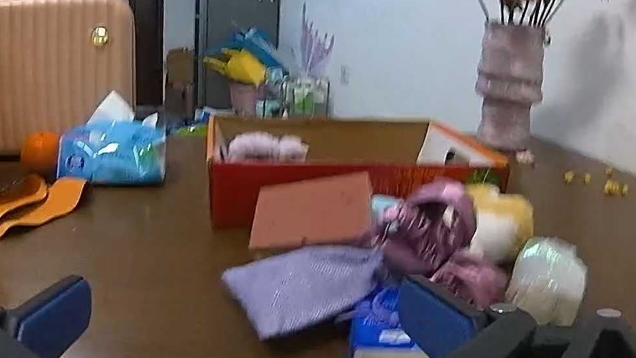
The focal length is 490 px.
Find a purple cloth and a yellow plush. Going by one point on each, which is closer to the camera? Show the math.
Purple cloth: pixel (286, 294), depth ≈ 31.9 cm
Yellow plush: pixel (503, 218), depth ≈ 39.0 cm
Depths: 31.9 < 39.0
Closer: purple cloth
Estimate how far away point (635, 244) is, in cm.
42.9
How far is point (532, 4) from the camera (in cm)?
75.7
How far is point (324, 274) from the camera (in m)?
0.325
